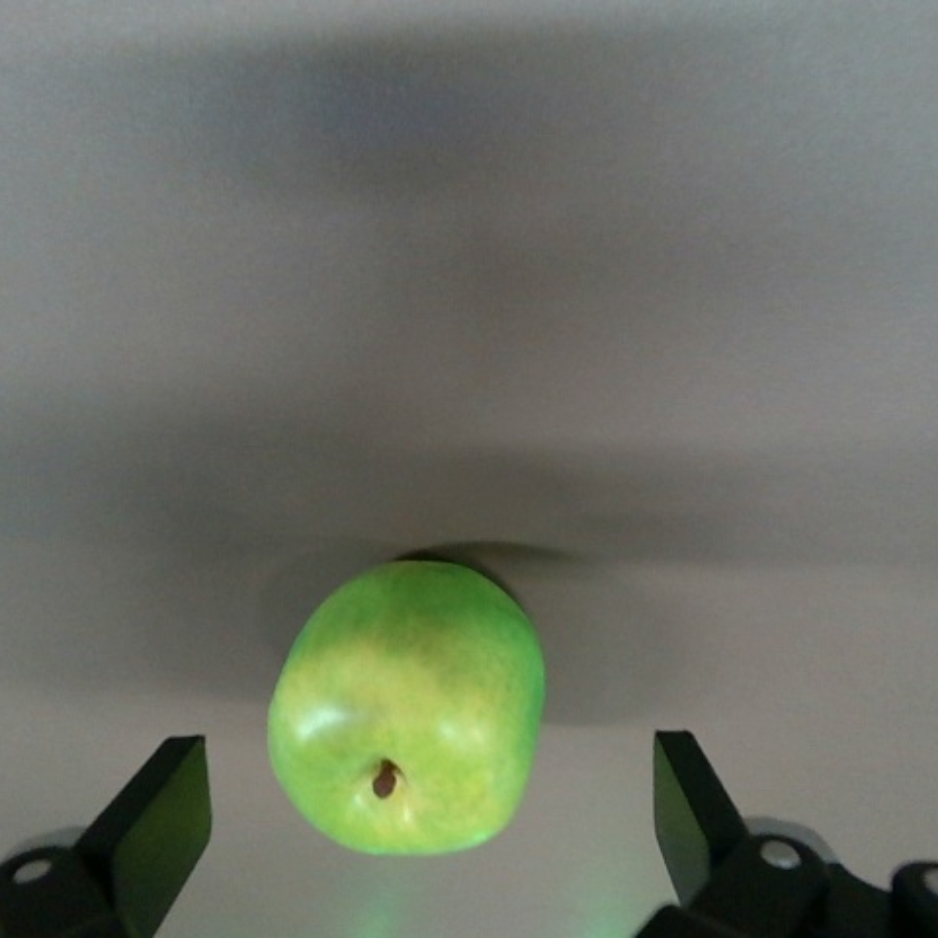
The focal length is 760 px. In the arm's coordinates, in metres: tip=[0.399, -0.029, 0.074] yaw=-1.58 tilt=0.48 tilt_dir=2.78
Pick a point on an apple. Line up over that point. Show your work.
Apple: pixel (411, 706)
Going straight down, the gripper lands at: (488, 528)
Error right in the picture ~ -0.011 m
Error up in the picture ~ -0.015 m
Picture right, in the arm's axes = (cos(yaw), sin(yaw)) = (cos(-1.58), sin(-1.58)) = (-0.009, -1.000)
Picture up, in the arm's axes = (-sin(yaw), cos(yaw)) = (1.000, -0.009)
Move = error right * picture right + error up * picture up = -0.011 * (-0.009, -1.000) + (-0.015) * (1.000, -0.009) = (-0.015, 0.011) m
Goal = tip + move = (0.399, -0.029) + (-0.015, 0.011) = (0.384, -0.018) m
Length of the move = sqrt((-0.015)**2 + 0.011**2) = 0.019 m
Already lined up (within 0.02 m)? 0.019 < 0.02, so yes
